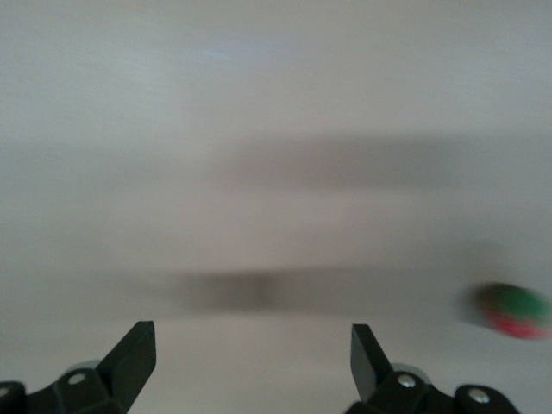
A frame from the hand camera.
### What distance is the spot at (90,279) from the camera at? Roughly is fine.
About 22 centimeters

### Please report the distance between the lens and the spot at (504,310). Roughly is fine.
About 20 centimeters

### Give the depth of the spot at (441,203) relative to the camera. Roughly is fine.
About 20 centimeters

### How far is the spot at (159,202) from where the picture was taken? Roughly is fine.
About 20 centimeters

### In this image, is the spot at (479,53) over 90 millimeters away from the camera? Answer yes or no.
Yes

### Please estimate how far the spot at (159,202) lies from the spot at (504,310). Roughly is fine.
About 22 centimeters

